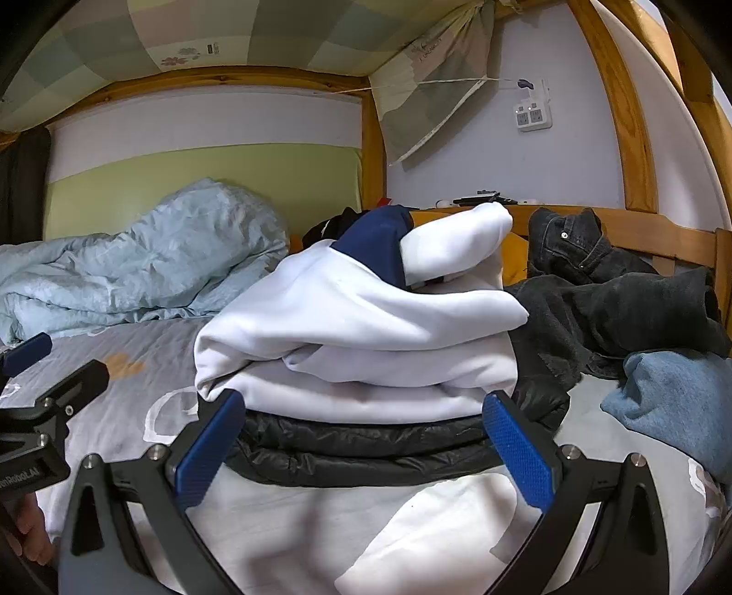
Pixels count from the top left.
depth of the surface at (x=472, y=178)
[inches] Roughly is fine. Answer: Seen from the camera, the surface at (x=472, y=178) lies at a depth of 29 inches.
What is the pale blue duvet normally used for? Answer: Keeping warm in bed
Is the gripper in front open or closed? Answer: It is open
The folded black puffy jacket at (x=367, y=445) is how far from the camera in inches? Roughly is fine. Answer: The estimated depth of the folded black puffy jacket at (x=367, y=445) from the camera is 6 inches.
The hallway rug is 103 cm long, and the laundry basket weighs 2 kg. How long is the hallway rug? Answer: 103 cm
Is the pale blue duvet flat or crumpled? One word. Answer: Crumpled
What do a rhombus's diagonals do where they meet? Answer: They bisect each other at right angles.
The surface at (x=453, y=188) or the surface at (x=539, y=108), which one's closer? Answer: For the surface at (x=539, y=108) versus the surface at (x=453, y=188), closer to the camera is the surface at (x=539, y=108).
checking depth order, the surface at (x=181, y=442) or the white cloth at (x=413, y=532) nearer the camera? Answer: Between the surface at (x=181, y=442) and the white cloth at (x=413, y=532), the one closer to the camera is the surface at (x=181, y=442).
